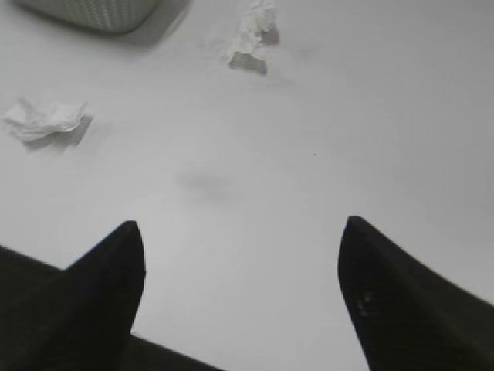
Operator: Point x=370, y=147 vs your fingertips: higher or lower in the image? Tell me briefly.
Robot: Point x=370, y=147 is higher in the image.
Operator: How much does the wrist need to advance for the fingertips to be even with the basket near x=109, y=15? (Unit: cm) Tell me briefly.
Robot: 36.0 cm along the approach axis.
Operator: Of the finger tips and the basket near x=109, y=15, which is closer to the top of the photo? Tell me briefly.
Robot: The basket near x=109, y=15 is closer to the top edge than the finger tips.
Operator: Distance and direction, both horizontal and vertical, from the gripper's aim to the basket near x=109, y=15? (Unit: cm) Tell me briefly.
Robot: The offset is 14.3 cm left and 5.5 cm up.
